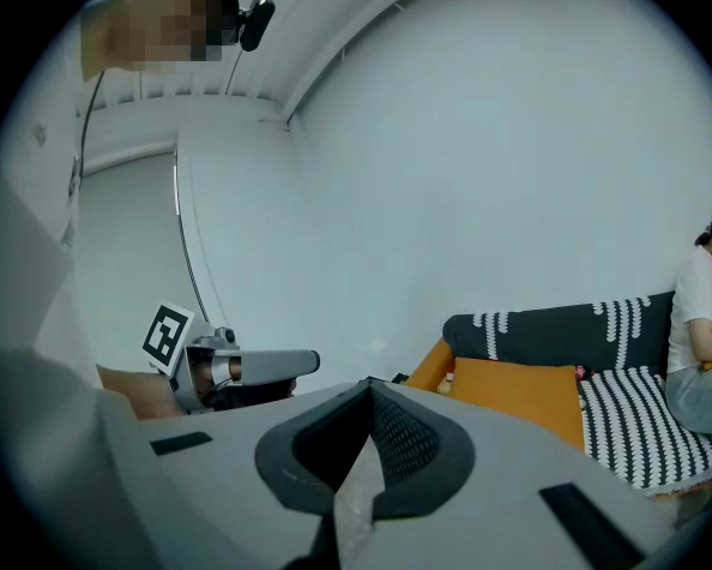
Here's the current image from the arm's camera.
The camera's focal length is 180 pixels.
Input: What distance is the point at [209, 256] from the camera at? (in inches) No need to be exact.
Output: Around 38 inches.
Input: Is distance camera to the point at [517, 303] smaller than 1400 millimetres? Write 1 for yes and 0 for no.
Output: 1
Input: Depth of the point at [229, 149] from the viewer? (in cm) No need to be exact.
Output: Around 108 centimetres.
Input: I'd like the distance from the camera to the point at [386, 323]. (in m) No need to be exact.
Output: Around 1.31 metres.
